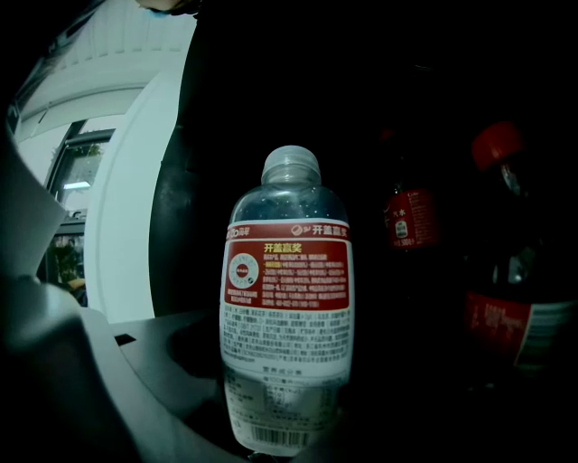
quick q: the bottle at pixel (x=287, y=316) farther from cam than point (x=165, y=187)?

nope

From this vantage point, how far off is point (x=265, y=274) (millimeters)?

~75 mm

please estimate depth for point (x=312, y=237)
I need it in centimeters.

~7.7 cm

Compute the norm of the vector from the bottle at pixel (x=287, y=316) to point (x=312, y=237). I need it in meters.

~0.046 m

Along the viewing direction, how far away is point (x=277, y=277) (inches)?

~2.9 in

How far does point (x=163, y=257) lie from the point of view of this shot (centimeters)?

~13.2 cm

